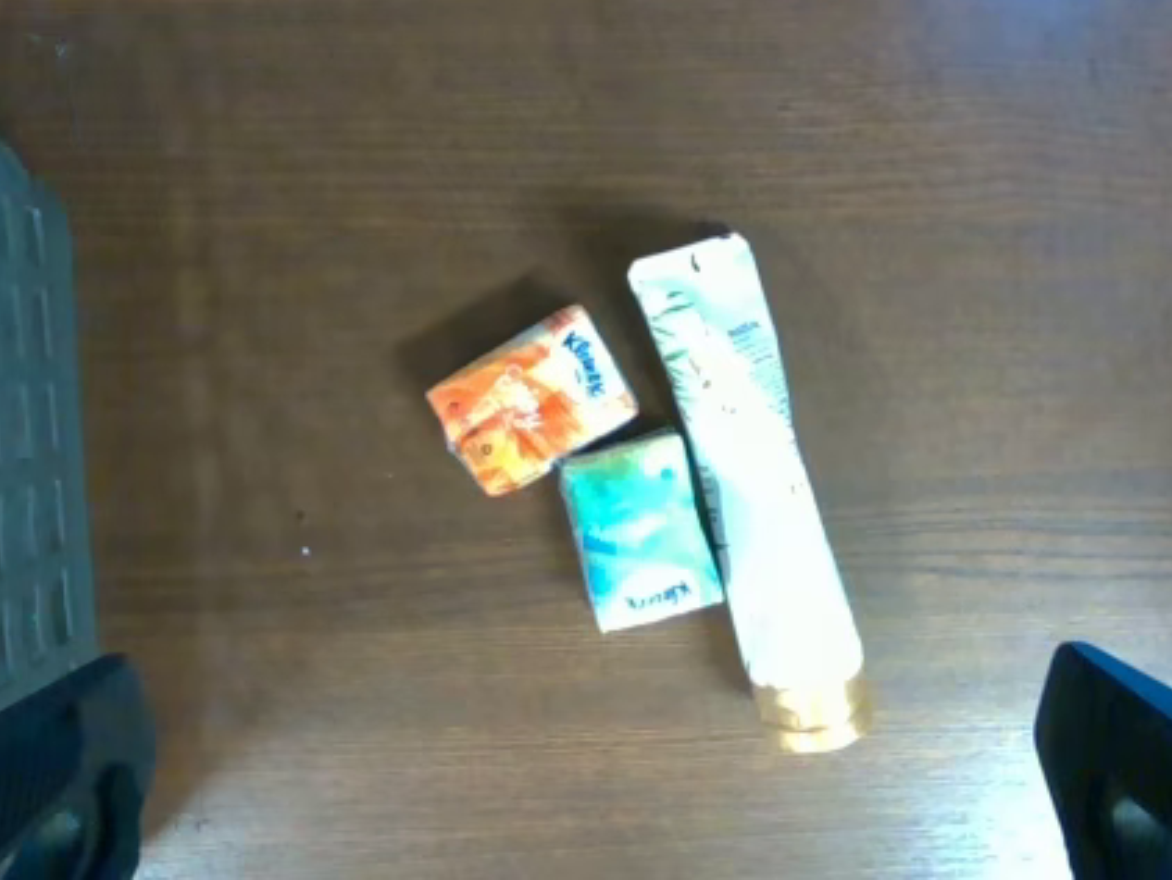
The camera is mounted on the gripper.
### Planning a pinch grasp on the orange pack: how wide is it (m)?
Looks like 0.053 metres.

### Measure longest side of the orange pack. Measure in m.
Maybe 0.076 metres.

